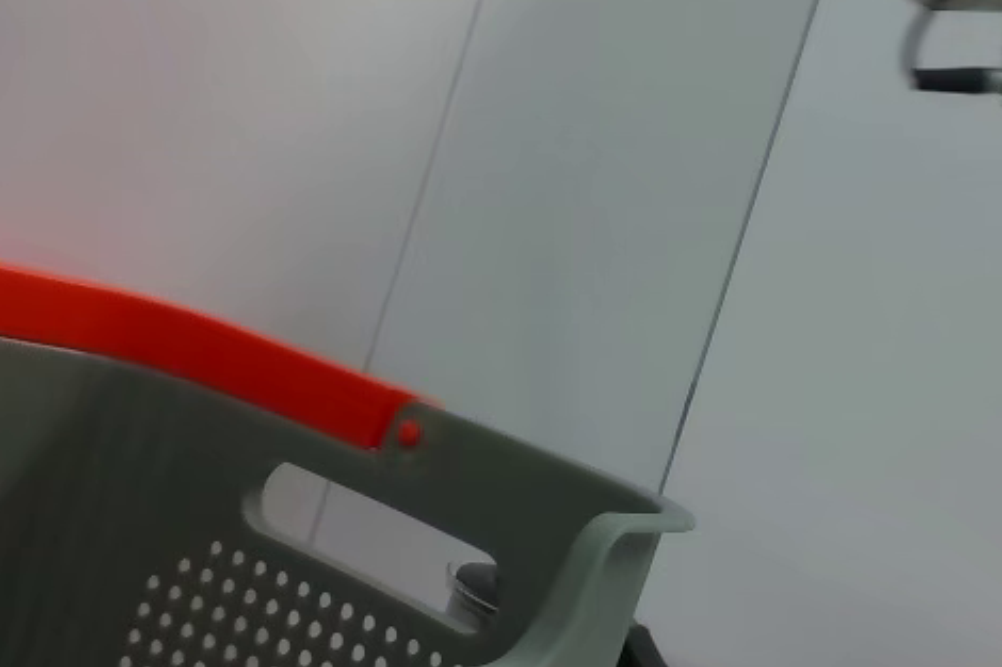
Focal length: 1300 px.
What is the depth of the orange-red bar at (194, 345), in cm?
47.3
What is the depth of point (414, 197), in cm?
61.9
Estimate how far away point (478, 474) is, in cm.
41.7
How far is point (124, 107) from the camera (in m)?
0.471
